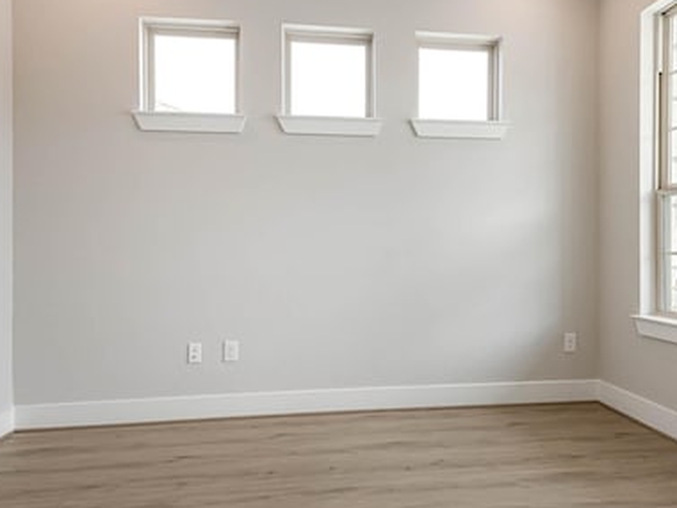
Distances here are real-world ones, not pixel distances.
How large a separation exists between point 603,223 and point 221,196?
233 cm

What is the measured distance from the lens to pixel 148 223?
3.01 metres

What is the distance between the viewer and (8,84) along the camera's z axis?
2.89 metres

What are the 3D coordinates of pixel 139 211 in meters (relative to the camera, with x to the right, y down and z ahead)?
(-1.10, -0.24, 3.00)

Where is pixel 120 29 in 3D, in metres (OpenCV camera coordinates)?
(-1.20, -1.25, 2.95)

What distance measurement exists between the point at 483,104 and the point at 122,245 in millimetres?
2326

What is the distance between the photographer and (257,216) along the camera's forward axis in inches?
121

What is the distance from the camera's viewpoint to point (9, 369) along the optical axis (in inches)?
116

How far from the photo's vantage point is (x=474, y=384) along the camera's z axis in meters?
3.18

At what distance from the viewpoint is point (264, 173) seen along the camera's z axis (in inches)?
120

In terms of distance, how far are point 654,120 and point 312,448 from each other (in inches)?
101

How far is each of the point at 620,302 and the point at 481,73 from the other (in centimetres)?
165

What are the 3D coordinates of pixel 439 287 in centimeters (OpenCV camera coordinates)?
(62, 20, 316)

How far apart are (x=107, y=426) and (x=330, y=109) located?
2.19 metres

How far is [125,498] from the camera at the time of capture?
2136 millimetres

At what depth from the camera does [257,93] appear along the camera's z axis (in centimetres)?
303

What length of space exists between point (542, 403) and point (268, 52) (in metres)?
2.69

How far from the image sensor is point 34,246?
2.95 m
